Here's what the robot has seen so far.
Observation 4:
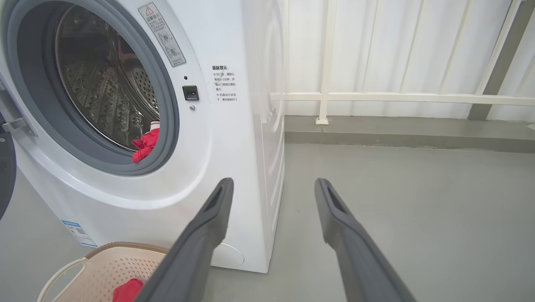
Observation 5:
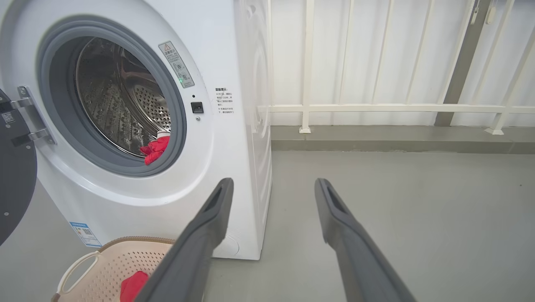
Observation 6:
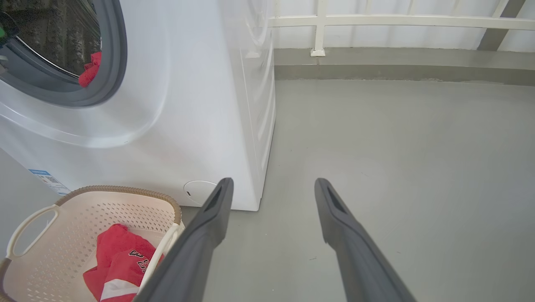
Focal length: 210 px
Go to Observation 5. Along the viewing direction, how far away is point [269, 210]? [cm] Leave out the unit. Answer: 75.5
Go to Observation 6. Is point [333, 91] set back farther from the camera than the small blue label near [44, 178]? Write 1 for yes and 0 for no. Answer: 1
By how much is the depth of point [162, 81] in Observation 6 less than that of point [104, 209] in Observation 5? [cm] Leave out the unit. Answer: 26.3
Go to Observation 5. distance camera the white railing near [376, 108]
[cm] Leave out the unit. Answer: 111.7
